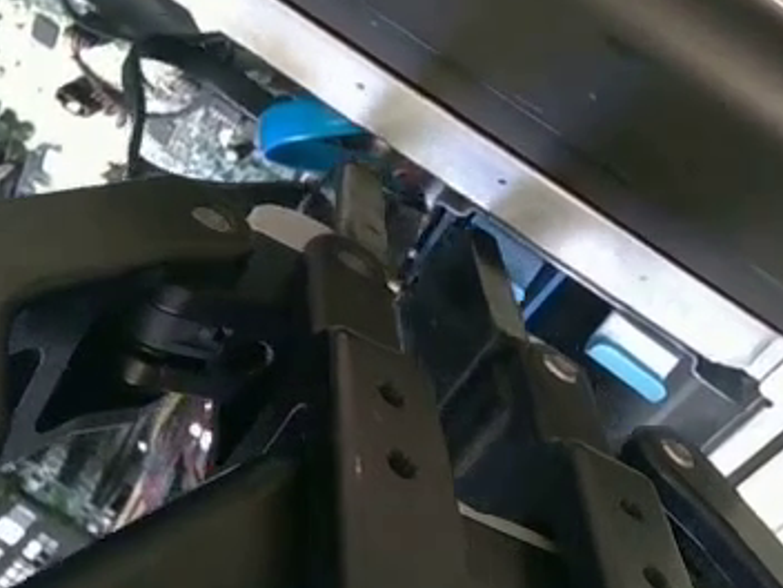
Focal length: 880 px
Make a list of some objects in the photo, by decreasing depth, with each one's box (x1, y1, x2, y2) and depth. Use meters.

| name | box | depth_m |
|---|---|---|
| black cable | [69, 33, 122, 114] | 0.341 |
| black cable | [120, 40, 207, 178] | 0.333 |
| black cable | [145, 33, 278, 120] | 0.320 |
| blue plastic latch | [587, 336, 667, 403] | 0.161 |
| blue plastic latch | [258, 98, 367, 171] | 0.161 |

